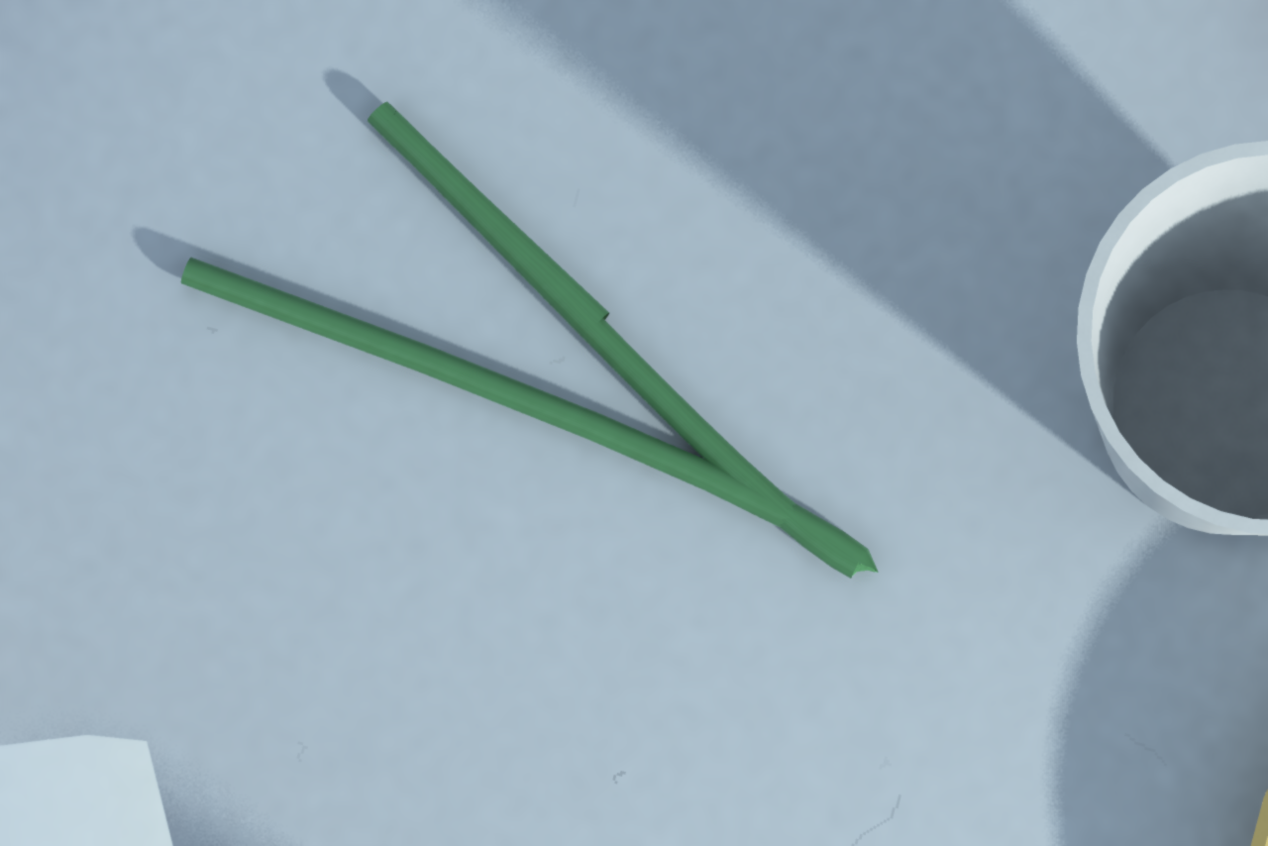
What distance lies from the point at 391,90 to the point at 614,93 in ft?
0.16

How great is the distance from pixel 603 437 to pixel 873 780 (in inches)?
3.79

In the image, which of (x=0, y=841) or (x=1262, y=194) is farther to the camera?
(x=1262, y=194)

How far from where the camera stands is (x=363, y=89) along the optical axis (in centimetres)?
116.4

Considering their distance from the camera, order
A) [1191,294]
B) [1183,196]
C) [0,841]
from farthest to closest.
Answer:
1. [1191,294]
2. [1183,196]
3. [0,841]

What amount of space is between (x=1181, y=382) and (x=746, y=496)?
10.0cm

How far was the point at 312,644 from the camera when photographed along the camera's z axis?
3.756 feet

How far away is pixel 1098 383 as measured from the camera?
1062 mm

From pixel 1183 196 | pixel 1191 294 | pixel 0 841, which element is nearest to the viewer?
pixel 0 841

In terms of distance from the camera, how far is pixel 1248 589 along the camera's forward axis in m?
1.15

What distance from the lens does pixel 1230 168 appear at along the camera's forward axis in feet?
3.53

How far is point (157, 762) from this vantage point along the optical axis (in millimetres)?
1141

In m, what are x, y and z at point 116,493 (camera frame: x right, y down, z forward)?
(-0.115, 0.016, 1.150)

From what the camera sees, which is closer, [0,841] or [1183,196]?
[0,841]

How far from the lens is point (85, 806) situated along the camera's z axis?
0.63 metres

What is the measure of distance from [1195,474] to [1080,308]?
0.311 ft

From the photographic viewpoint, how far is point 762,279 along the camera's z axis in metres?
1.16

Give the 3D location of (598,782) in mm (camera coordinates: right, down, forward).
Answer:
(-8, 79, 1140)

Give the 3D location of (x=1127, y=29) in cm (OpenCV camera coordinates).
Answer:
(11.1, -8.9, 116.6)

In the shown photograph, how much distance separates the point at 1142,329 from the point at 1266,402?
0.03 metres

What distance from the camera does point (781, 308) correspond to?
3.794 feet
